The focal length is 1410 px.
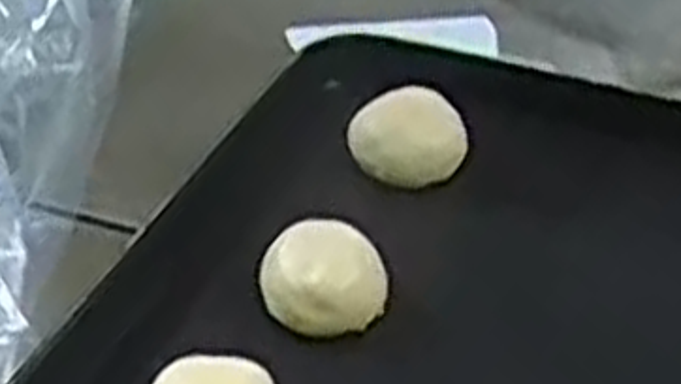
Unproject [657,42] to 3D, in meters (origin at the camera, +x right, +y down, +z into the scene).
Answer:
(0.227, -0.107, 1.037)

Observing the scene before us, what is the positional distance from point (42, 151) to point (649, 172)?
1.226 feet

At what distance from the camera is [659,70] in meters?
1.03

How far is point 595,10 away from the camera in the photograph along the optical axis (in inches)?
41.51

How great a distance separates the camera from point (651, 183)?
2.473 feet

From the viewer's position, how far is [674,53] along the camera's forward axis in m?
1.03

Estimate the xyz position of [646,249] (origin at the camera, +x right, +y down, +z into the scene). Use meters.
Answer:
(0.160, 0.030, 0.756)

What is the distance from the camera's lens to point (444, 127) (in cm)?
73.5

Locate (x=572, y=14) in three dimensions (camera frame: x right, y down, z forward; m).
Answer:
(0.170, -0.131, 1.058)

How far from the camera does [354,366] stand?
0.64m

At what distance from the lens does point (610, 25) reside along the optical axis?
1.05 metres

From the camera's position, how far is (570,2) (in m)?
1.06

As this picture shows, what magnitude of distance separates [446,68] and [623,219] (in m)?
0.12

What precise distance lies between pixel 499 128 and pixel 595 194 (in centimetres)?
6.1

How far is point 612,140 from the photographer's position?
0.76 meters

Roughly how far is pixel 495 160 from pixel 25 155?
28.8 centimetres
